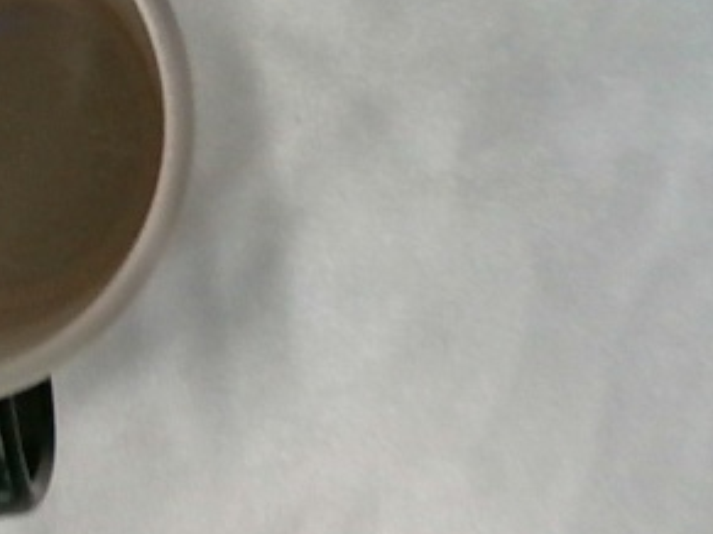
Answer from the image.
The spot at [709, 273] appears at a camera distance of 0.266 meters.
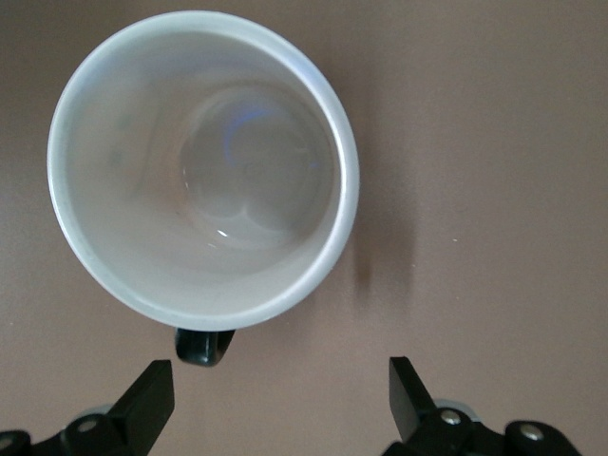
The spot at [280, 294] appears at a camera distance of 0.119 meters.
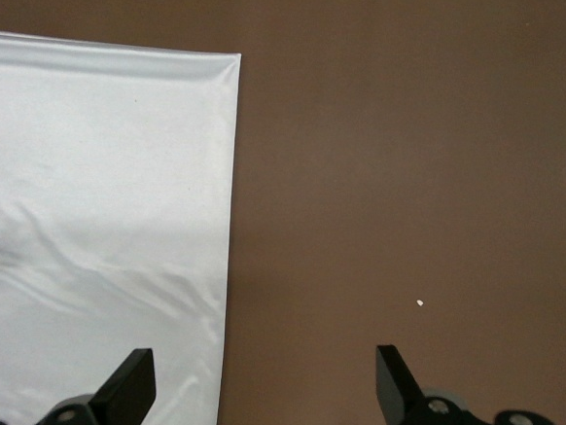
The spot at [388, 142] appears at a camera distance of 0.566 meters.
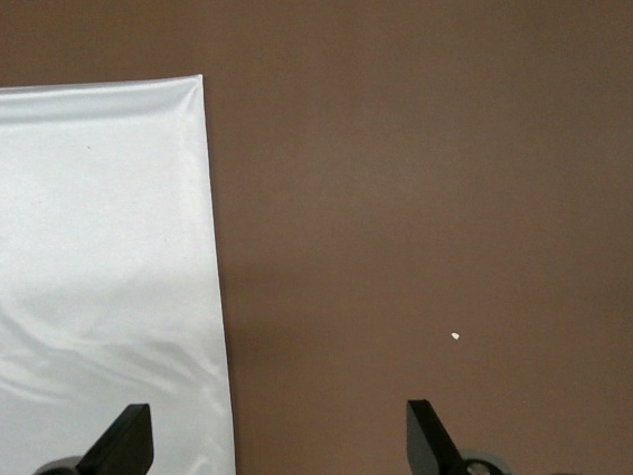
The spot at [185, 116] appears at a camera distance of 0.539 meters.
